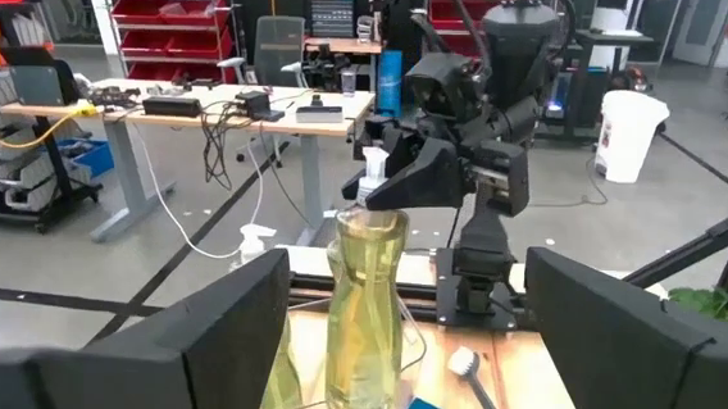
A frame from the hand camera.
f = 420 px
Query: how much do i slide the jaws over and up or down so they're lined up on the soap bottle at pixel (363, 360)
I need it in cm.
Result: 2.1 cm to the left, 21.7 cm down
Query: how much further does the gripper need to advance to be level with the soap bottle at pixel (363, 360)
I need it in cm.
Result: 21.2 cm
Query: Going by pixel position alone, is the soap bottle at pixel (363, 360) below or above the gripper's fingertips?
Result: below
